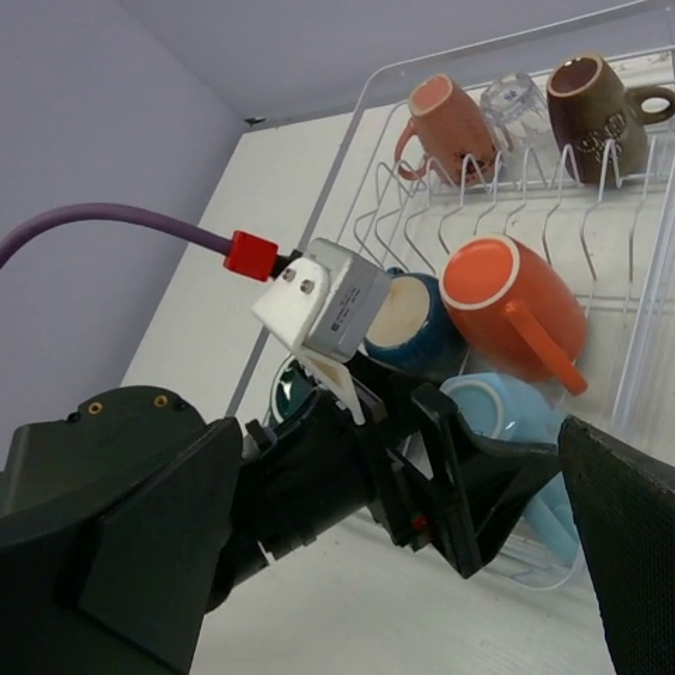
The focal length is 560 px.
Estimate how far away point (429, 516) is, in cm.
25.9
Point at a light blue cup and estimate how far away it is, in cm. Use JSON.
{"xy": [505, 408], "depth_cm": 29.5}
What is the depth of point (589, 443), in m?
0.12
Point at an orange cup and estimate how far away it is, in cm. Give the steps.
Location: (511, 305)
Edges: (457, 251), (584, 378)
Apparent span = √((584 − 457)² + (378 − 251)²) = 180 px
Real span ≈ 11.6 cm
Distance = focal length × real span / apparent span = 560 × 11.6 / 180 = 36.1 cm
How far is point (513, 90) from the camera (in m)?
0.46
